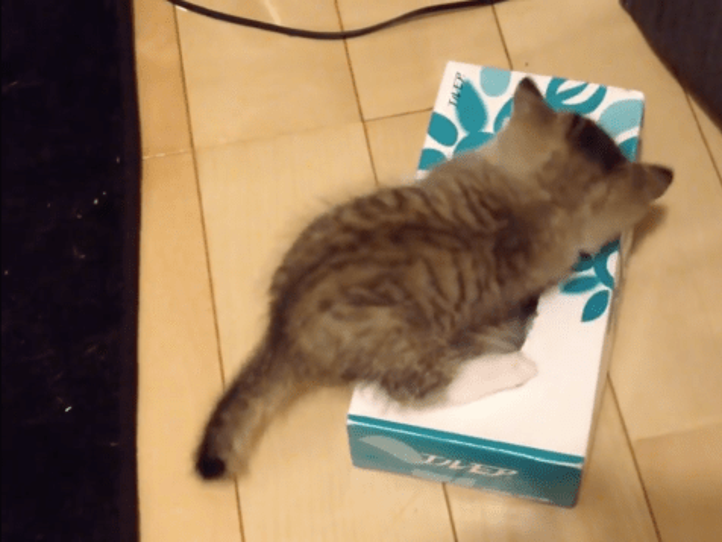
How far is the kitten at 433,271 located from the surface at 631,377? Report lengths in metres. Return JSON.
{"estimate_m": 0.173}
How far is the surface at 399,254 located from the tissue box at 557,336? Report lengths in metres. Return JSON.
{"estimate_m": 0.096}
How far is the surface at 147,368 located from the surface at 267,184? Report lengths in metres. Return JSON.
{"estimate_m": 0.138}
Can you tell how far the kitten at 433,271 is from the camera? Report lengths in metres. Return JSON.
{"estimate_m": 0.643}
depth check: the surface at 267,184 vs the tissue box at 557,336, which is farther
Return JSON.
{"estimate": "surface at 267,184"}
Where along the depth axis is the surface at 399,254, counting from the camera? Report lengths in metres. Return JSON.
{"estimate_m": 0.638}
Please report the distance between the lens and the surface at 631,377. Report lengths in metres. Return JSON.
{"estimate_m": 0.759}
